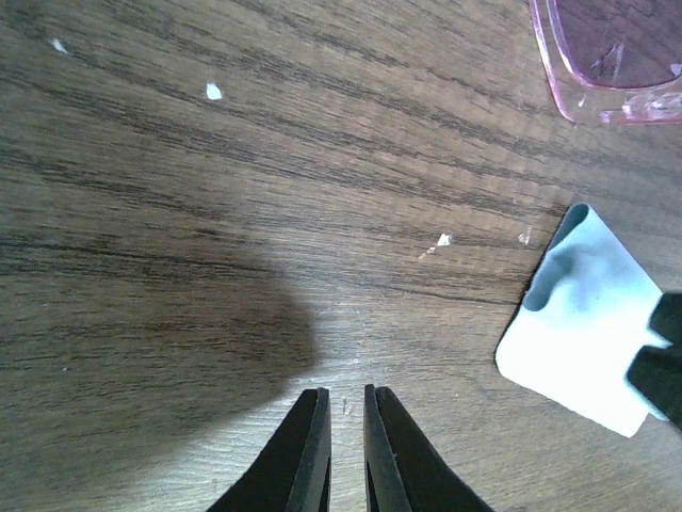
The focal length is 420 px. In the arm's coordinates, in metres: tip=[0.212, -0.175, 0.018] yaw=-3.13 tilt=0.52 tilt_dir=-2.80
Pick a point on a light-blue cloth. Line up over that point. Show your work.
Light-blue cloth: pixel (571, 341)
Where the gripper would land: (321, 382)
Gap right in the picture ≈ 0.105 m
Gap up in the picture ≈ -0.015 m, ignoring height (the point only appears above the landing spot because of the viewpoint)
Picture right, in the arm's axes = (cos(yaw), sin(yaw)) = (cos(-3.13), sin(-3.13)) = (-1.000, -0.012)
Picture up, in the arm's axes = (-sin(yaw), cos(yaw)) = (0.012, -1.000)
Move = gap right × picture right + gap up × picture up = 0.105 × (-1.000, -0.012) + (-0.015) × (0.012, -1.000) = (-0.105, 0.014) m
New position = tip + move = (0.212, -0.175) + (-0.105, 0.014) = (0.107, -0.161) m
Length of the move = √((-0.105)² + 0.014²) = 0.106 m
Lined up already (within 0.02 m)? 0.106 ≥ 0.02, so no
